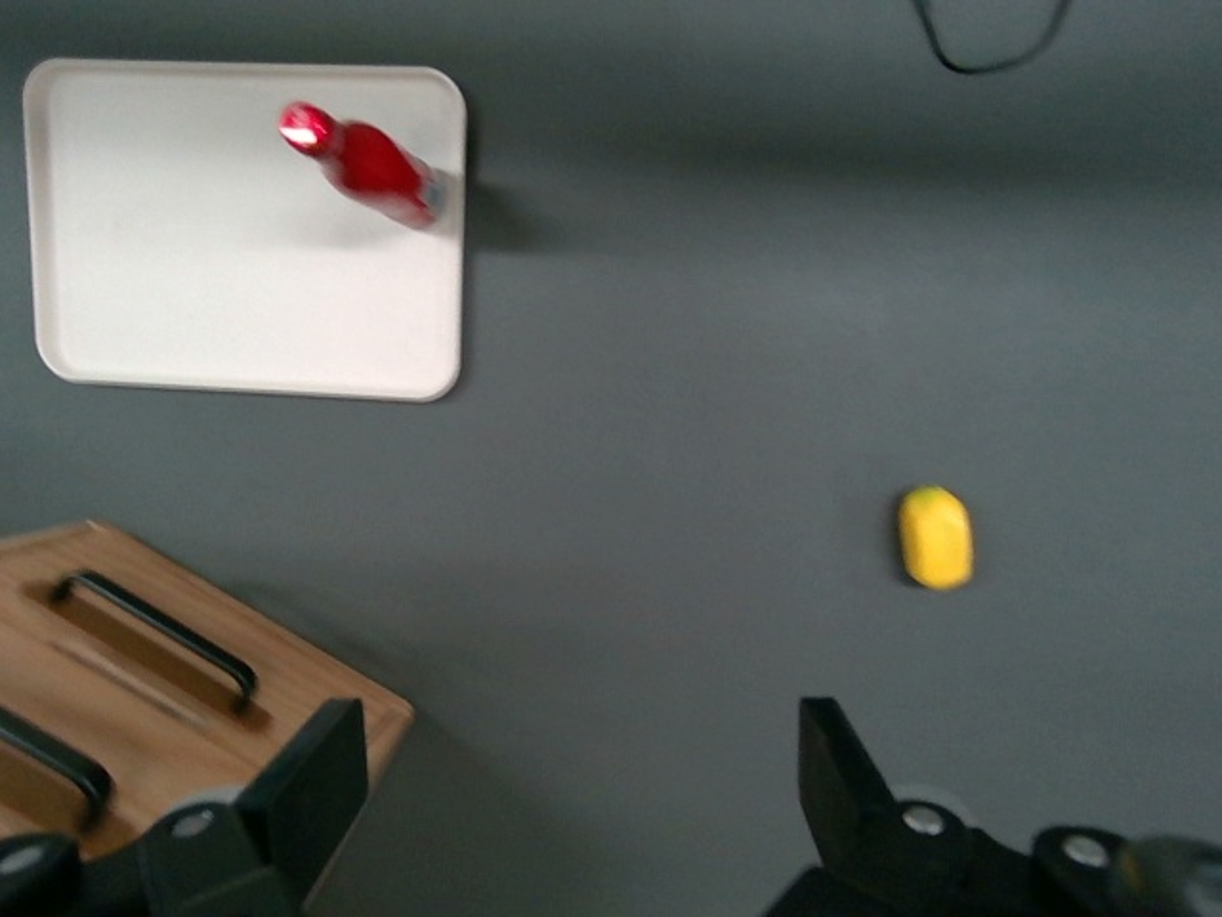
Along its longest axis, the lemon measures 8.2 cm.
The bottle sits 47.7 cm from the camera.
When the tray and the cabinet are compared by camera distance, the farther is the tray.
